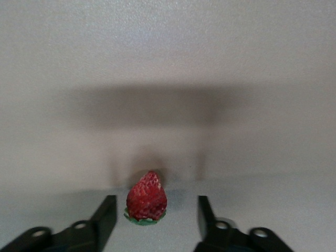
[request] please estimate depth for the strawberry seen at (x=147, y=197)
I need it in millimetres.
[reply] Its depth is about 137 mm.
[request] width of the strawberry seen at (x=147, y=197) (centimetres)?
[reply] Just about 2.7 cm.
